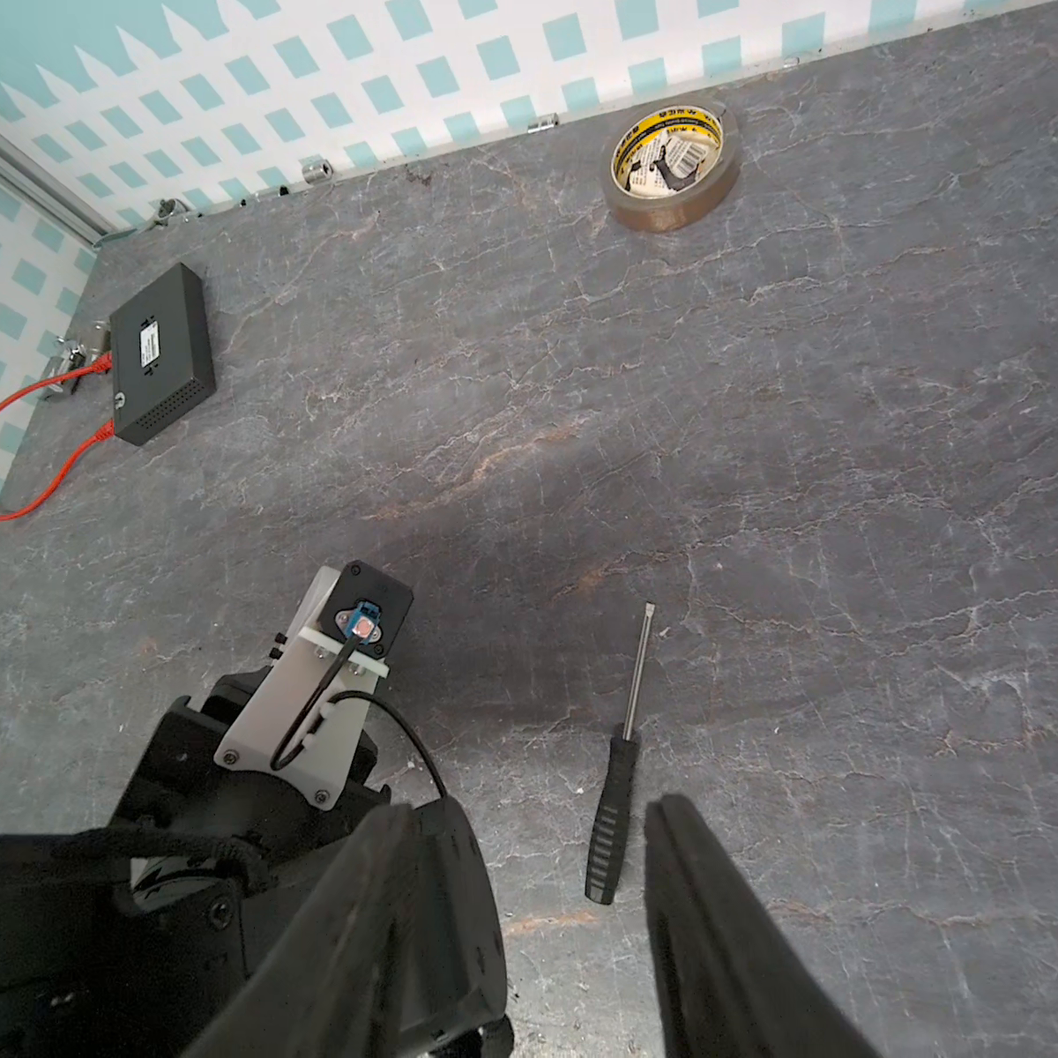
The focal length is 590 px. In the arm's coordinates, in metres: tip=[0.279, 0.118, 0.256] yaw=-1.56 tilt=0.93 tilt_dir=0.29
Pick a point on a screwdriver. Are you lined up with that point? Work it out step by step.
Screwdriver: at (609, 831)
Going straight down, the gripper lands at: (697, 812)
Error right in the picture ≈ -0.046 m
Error up in the picture ≈ -0.010 m
Picture right, in the arm's axes = (cos(yaw), sin(yaw)) = (cos(-1.56), sin(-1.56)) = (0.011, -1.000)
Picture up, in the arm's axes = (-sin(yaw), cos(yaw)) = (1.000, 0.011)
Move = error right · picture right + error up · picture up = -0.046 · (0.011, -1.000) + (-0.010) · (1.000, 0.011) = (-0.011, 0.046) m
Goal = tip + move = (0.279, 0.118) + (-0.011, 0.046) = (0.268, 0.164) m
Distance to move = √((-0.011)² + 0.046²) = 0.047 m
Lined up (within 0.02 m)? 0.047 ≥ 0.02, so no
